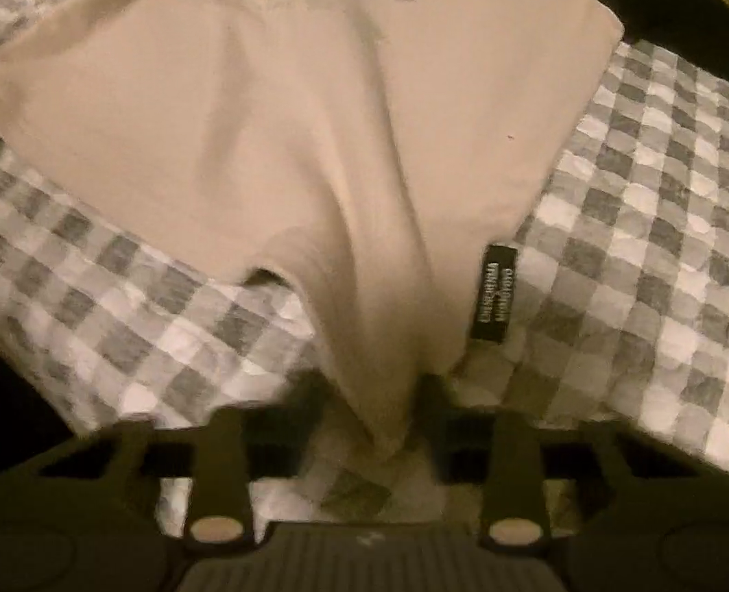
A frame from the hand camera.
[INFO] more distant of point (x=66, y=29) / point (x=317, y=192): point (x=66, y=29)
[INFO] point (x=174, y=367) distance from viewpoint: 0.176 m
[INFO] farther from lens, point (x=116, y=225) or point (x=324, y=492): point (x=116, y=225)
